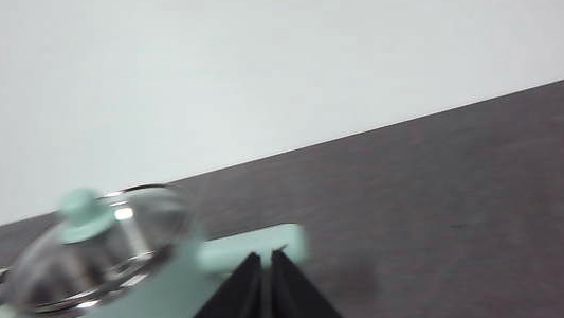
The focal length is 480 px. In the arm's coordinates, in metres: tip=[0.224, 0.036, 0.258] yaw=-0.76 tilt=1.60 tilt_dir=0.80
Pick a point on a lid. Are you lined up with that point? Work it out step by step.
Lid: at (114, 239)
Where the gripper would land, going straight down: below the picture
Gap right in the picture ≈ -0.149 m
Gap up in the picture ≈ 0.219 m
Picture right, in the arm's axes = (cos(yaw), sin(yaw)) = (cos(-0.76), sin(-0.76)) = (0.725, -0.689)
Picture up, in the arm's axes = (-sin(yaw), cos(yaw)) = (0.689, 0.725)
Move = gap right · picture right + gap up · picture up = -0.149 · (0.725, -0.689) + 0.219 · (0.689, 0.725) = (0.043, 0.261) m
Goal = tip + move = (0.224, 0.036) + (0.043, 0.261) = (0.267, 0.297) m
Length of the move = √(0.043² + 0.261²) = 0.265 m
Lined up (within 0.02 m)? 0.265 ≥ 0.02, so no
